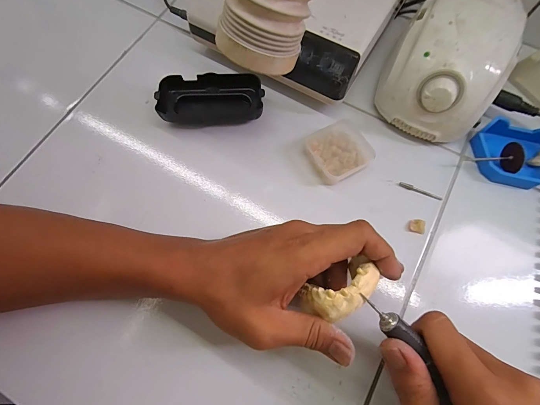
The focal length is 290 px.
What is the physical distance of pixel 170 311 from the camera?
258mm

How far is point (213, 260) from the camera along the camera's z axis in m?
0.215

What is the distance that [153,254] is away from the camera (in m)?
0.217

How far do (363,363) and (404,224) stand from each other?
13.3 cm

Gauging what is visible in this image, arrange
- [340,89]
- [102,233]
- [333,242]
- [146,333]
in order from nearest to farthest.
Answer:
[333,242] < [102,233] < [146,333] < [340,89]

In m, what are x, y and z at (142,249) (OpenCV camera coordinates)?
(-0.097, 0.036, 0.220)

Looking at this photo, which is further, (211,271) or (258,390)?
(258,390)

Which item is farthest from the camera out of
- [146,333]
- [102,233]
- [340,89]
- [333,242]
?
[340,89]

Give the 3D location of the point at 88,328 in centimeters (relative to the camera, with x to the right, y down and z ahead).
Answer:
(-15.6, 10.8, 24.9)

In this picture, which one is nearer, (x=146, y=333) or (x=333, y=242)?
(x=333, y=242)

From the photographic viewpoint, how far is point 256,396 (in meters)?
0.240

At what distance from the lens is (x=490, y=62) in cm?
26.4

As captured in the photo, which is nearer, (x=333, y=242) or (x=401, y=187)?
(x=333, y=242)

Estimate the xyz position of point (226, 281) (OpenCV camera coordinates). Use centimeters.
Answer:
(-3.1, 5.6, 20.5)

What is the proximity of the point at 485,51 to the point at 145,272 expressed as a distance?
342 mm

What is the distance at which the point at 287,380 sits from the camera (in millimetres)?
243

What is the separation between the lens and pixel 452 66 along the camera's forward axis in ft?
0.865

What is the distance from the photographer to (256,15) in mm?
183

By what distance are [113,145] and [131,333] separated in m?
0.189

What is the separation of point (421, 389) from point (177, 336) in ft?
0.624

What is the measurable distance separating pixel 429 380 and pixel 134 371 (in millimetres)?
226

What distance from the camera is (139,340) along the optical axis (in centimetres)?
25.2

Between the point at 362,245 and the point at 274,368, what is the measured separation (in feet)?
0.434
